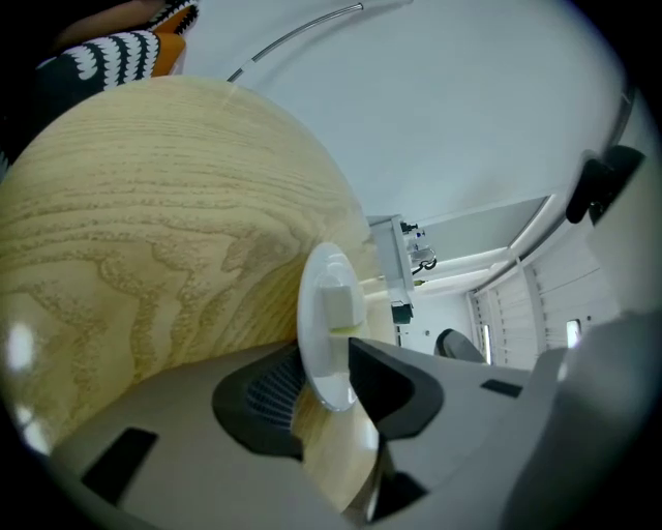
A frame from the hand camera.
How far from the camera would you say the surface at (379, 129) is? Reply in plain English. -> Close to 45 centimeters.
More than 250 centimeters between the camera and the surface at (469, 229)? Return a boolean. -> false
Could you estimate how far the surface at (402, 193) is from the camera? Reply in plain English. -> Approximately 76 centimeters.
Say how far the surface at (402, 193) is from the surface at (401, 170). Reply in plain English. -> My estimate is 16 centimeters.
Compared with the surface at (388, 189), is the surface at (410, 255) closer to the camera? Return a boolean. -> false
How far is the surface at (379, 129) located from the surface at (410, 255)? Reply in plain English. -> Somewhere around 106 centimeters.
